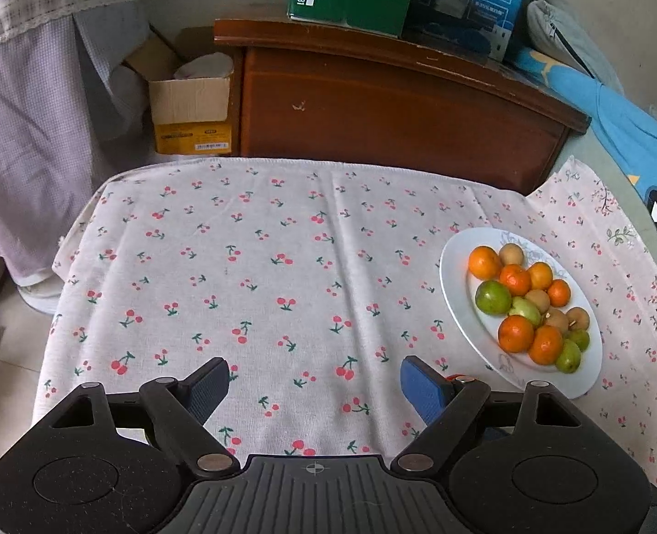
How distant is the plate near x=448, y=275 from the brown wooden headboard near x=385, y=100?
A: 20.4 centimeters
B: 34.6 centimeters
A
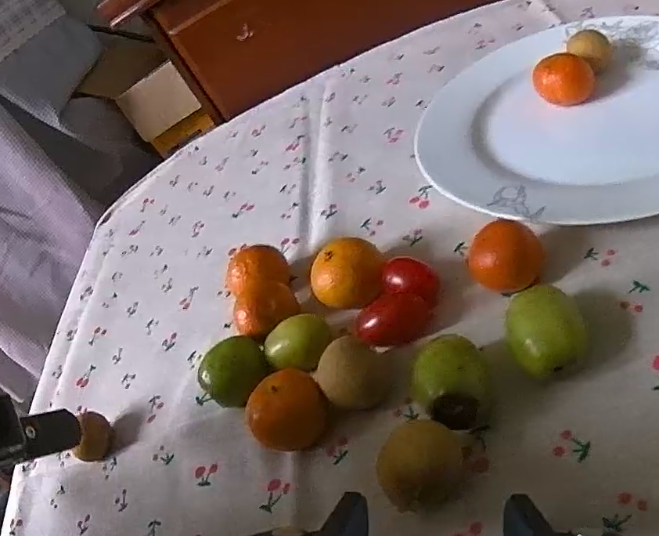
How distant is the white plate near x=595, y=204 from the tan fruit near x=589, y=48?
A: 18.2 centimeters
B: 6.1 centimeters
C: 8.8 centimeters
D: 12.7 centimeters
D
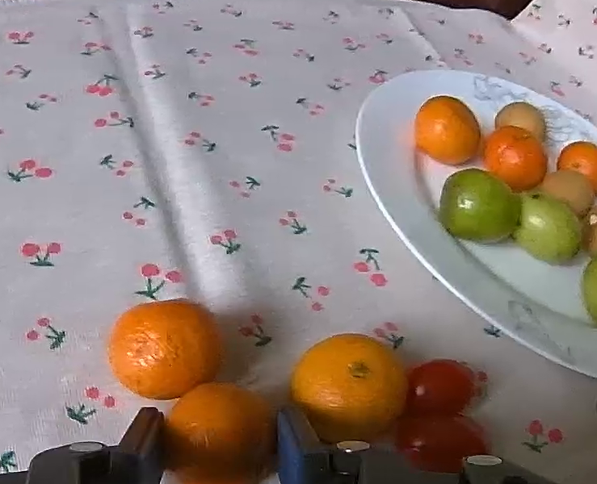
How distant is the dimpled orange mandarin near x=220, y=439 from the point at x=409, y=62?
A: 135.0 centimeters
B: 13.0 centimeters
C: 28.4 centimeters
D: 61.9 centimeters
C
